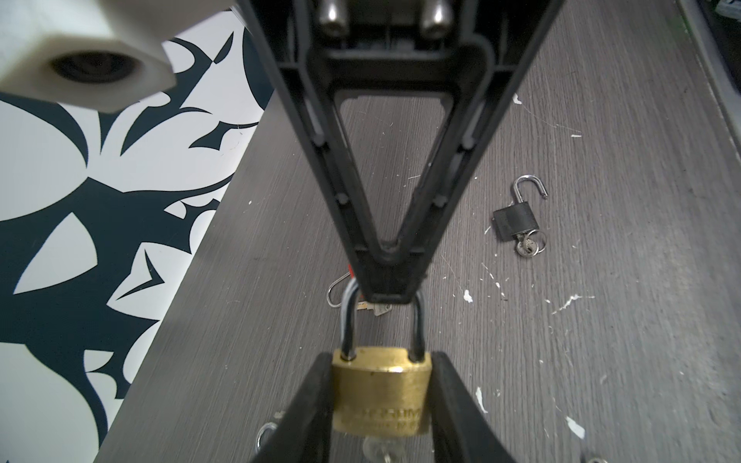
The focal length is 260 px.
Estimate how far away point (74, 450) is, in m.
0.399
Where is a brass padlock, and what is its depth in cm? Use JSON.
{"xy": [382, 377], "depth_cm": 8.7}
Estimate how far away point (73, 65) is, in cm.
7.2
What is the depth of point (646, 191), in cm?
21.3
